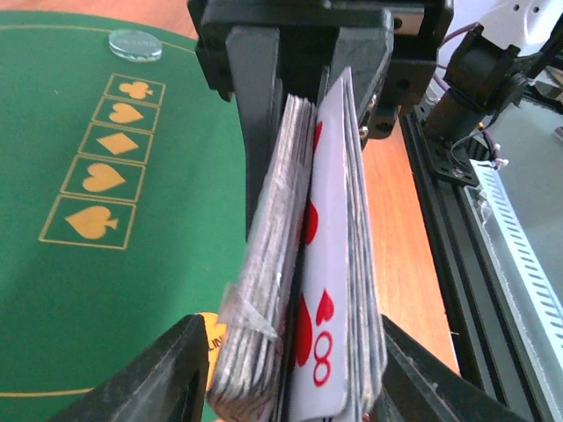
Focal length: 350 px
Query: Kindly provide the distance between the surface at 315,267 and the surface at 394,176. I need it in meters.
Result: 0.373 metres
Query: How much distance separates the camera from the surface at 89,78? I need it in meters.
Result: 0.357 metres
Query: How far off is the surface at 314,242 from whoever took this picture? I need it in meters.
Result: 0.076 metres
Query: In the actual world, the surface at 314,242 is how far from the surface at 379,25? I need it in meters.
Result: 0.086 metres
